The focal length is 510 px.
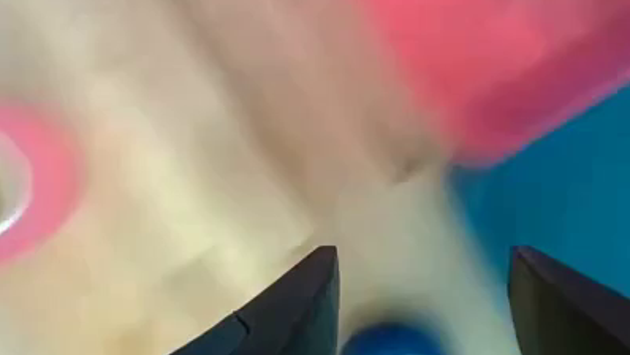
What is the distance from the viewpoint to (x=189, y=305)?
0.787 feet

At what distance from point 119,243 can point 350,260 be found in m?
0.100

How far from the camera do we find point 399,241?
233mm

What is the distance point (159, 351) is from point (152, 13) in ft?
0.482

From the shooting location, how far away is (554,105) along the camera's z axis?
217 mm

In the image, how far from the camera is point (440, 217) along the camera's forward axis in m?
0.230

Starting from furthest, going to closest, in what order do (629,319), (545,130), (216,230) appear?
(216,230)
(545,130)
(629,319)

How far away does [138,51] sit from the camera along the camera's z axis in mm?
222

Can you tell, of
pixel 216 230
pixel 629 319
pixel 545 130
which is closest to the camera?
pixel 629 319

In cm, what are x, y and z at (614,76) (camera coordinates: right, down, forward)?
(13.1, -4.4, 20.9)

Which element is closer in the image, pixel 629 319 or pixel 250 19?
pixel 629 319

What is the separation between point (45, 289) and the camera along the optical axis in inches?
9.45

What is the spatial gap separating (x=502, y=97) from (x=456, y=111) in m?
0.021

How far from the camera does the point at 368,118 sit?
224mm

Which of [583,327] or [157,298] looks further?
[157,298]

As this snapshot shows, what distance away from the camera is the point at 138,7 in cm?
21.8

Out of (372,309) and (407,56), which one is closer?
(407,56)

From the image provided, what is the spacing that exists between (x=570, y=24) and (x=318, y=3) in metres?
0.109

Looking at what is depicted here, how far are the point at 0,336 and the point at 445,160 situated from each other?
21.0 cm

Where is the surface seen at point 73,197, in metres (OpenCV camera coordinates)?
(-0.097, 0.008, 0.226)

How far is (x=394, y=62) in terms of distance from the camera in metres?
0.219

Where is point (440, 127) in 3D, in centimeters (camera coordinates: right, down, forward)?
(5.6, -2.2, 22.3)

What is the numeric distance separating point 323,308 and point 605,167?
193 mm
